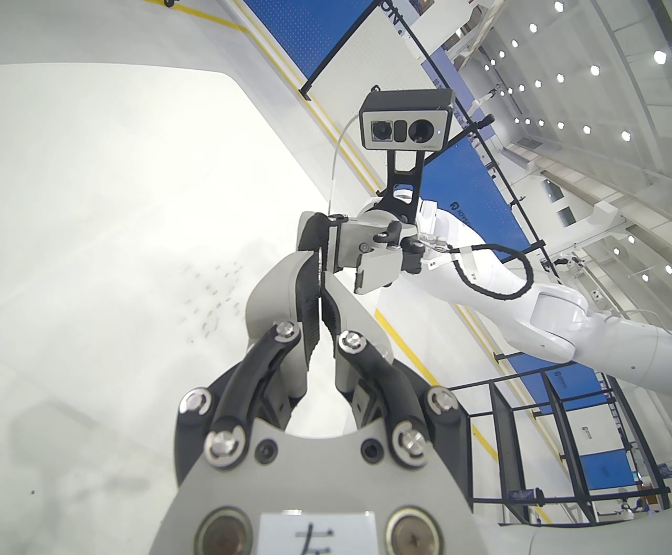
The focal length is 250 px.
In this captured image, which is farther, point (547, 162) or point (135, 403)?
point (547, 162)

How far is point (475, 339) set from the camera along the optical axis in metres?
3.671

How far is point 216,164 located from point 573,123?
732.4cm

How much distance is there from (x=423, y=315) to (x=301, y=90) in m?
2.775

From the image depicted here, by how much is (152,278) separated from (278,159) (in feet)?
1.205

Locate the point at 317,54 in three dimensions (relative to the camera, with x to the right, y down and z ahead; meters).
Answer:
(-0.095, -2.301, 2.485)

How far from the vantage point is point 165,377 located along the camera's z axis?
0.734 feet

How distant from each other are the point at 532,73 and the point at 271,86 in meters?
5.982

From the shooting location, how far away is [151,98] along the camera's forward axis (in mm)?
333

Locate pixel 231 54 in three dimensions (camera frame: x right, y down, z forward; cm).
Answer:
(-77.4, -180.9, 193.1)

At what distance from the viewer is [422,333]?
7.833 ft

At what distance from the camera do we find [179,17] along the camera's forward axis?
1.616 m

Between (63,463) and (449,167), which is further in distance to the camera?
(449,167)

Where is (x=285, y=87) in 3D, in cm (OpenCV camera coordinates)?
(-40.9, -190.8, 245.3)

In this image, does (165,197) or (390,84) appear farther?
(390,84)

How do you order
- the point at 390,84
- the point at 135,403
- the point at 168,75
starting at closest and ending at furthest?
the point at 135,403
the point at 168,75
the point at 390,84

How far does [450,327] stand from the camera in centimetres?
307.2

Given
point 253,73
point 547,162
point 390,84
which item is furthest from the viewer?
point 547,162

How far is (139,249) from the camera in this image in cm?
24.9

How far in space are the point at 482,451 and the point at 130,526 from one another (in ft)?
9.555

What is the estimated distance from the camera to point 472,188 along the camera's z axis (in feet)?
8.747

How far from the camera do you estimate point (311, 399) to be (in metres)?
0.340

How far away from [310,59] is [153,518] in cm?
342.1
